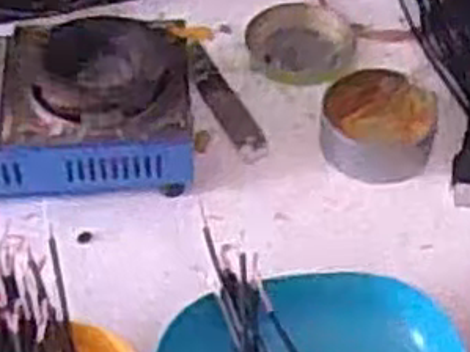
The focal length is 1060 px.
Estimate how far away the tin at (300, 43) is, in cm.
64.9
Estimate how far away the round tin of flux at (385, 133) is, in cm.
58.8
